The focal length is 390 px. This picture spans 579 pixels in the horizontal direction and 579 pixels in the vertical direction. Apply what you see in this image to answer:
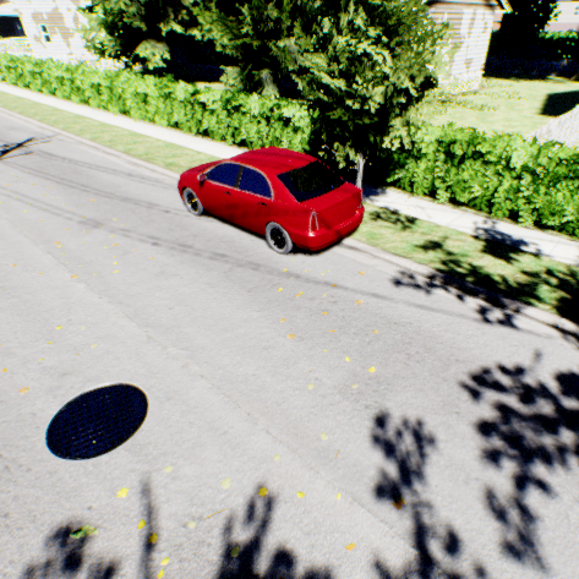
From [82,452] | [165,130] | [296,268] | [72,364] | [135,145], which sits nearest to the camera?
[82,452]

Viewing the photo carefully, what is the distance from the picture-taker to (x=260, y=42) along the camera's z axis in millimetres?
20553

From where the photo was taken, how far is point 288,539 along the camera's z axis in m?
3.69

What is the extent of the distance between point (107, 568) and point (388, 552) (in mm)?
2561

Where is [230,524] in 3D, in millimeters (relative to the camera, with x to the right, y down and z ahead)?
(-561, 2311, 3854)

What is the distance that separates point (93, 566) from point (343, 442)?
8.66 ft

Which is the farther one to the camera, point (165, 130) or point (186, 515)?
point (165, 130)

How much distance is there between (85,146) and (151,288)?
11.5m

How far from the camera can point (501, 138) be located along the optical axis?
8499 millimetres

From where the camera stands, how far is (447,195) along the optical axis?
32.1 feet

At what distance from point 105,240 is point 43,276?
1567mm

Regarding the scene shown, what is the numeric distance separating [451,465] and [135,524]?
3.32m

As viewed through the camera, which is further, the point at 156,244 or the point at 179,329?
the point at 156,244

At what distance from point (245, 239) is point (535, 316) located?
236 inches

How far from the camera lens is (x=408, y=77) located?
23.1ft

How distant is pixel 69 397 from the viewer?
5371 mm

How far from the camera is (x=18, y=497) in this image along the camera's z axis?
14.0 feet

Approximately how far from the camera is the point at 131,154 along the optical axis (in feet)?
47.6

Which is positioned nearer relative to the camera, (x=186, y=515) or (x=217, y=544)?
(x=217, y=544)

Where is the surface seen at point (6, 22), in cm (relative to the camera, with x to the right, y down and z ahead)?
(-4818, -4581, 7345)

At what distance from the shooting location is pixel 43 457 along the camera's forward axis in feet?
15.3

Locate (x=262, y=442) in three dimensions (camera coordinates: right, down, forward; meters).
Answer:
(-0.30, 1.80, 4.58)

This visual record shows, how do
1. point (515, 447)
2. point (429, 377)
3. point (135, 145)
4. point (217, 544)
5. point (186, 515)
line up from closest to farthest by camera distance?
point (217, 544) < point (186, 515) < point (515, 447) < point (429, 377) < point (135, 145)
